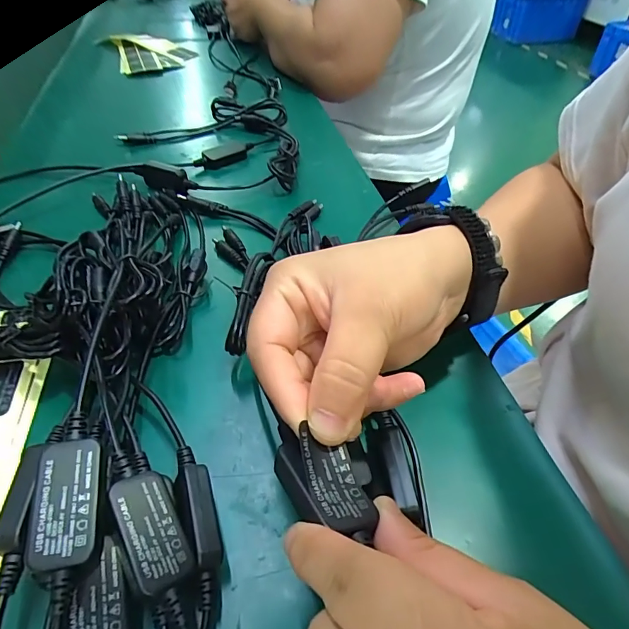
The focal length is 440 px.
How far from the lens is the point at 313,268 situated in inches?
7.14

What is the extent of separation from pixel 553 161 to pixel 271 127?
292mm

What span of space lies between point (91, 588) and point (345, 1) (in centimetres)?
60.7

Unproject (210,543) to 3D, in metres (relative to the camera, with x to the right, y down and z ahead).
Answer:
(-0.041, 0.090, 0.172)

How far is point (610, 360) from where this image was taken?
7.02 inches

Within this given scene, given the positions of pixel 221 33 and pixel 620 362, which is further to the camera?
pixel 221 33

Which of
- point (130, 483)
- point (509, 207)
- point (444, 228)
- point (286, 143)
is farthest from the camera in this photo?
point (286, 143)

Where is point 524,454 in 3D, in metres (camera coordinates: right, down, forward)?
(0.106, 0.070, 0.221)

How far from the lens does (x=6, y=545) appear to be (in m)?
0.16

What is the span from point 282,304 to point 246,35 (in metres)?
0.73

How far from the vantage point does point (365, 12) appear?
1.798ft

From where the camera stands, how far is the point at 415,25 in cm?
60.4

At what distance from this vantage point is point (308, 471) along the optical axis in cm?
15.0

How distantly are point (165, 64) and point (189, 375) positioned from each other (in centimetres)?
59.7

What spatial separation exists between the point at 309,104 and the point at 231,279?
327 millimetres

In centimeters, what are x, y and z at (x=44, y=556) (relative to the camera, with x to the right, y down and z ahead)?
(-8.8, 7.9, 14.4)

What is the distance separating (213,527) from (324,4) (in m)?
0.58

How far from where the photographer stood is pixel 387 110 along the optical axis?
685 millimetres

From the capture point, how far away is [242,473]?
21.3cm

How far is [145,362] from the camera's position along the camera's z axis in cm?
25.8

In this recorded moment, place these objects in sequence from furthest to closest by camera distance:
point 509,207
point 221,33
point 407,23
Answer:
1. point 221,33
2. point 407,23
3. point 509,207

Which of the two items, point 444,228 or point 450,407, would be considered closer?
point 444,228

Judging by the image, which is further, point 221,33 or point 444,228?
point 221,33
